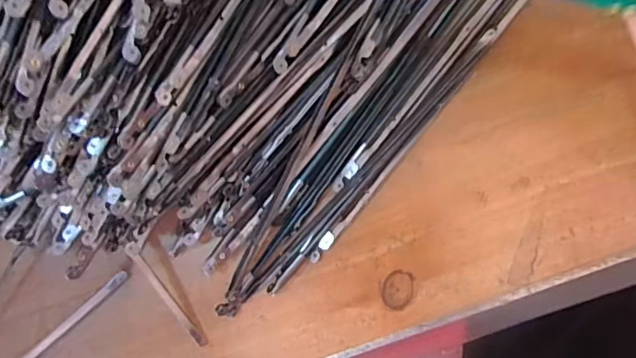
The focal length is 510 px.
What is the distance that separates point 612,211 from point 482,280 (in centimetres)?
7.0

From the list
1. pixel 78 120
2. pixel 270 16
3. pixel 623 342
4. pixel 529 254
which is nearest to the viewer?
pixel 78 120

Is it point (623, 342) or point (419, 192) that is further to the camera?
point (623, 342)

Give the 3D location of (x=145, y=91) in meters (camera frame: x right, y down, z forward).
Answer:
(-0.075, -0.037, 0.219)

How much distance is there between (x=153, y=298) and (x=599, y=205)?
23.5 cm

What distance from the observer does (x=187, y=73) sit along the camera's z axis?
0.729ft

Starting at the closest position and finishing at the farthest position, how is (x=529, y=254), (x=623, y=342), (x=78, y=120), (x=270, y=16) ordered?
(x=78, y=120) → (x=270, y=16) → (x=529, y=254) → (x=623, y=342)

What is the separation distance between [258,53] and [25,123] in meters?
0.103

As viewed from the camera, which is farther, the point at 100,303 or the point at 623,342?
the point at 623,342

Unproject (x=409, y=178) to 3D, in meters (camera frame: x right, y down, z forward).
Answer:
(0.046, 0.000, 0.260)

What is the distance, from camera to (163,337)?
27.4 centimetres

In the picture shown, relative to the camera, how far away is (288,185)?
25.4 cm

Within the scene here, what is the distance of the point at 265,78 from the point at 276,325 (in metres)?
0.130

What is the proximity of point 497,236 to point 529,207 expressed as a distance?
2.1 centimetres

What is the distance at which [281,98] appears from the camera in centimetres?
24.1

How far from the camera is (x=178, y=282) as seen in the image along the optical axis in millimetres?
273

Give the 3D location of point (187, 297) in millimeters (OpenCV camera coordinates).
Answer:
(-72, 65, 273)

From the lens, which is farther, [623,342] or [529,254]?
[623,342]

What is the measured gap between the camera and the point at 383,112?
0.255 meters

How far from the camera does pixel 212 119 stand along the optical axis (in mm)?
230

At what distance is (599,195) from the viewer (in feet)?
0.825

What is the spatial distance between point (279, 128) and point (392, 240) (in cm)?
8.2

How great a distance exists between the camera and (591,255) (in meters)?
0.252
